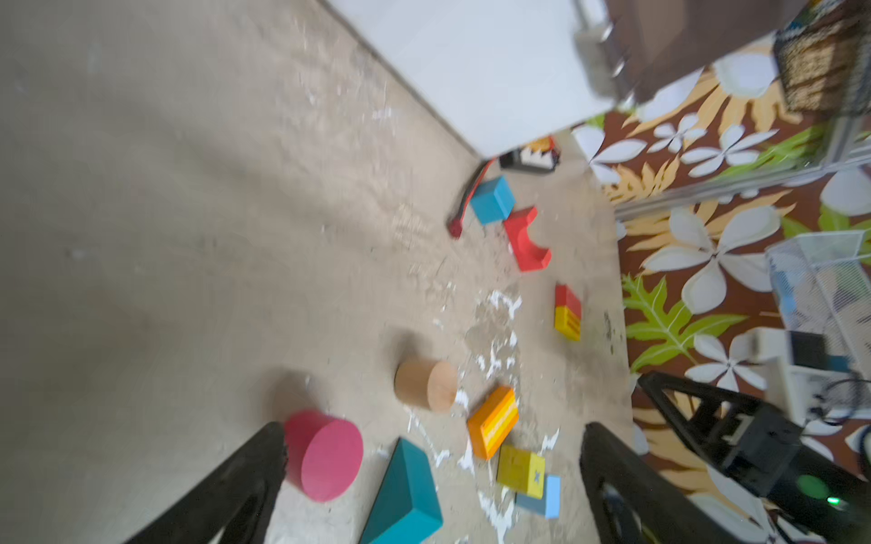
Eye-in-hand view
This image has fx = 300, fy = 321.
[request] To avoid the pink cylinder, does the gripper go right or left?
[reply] right
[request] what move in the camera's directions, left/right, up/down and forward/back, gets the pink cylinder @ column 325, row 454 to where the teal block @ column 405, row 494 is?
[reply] right 30 millimetres, down 42 millimetres, forward 38 millimetres
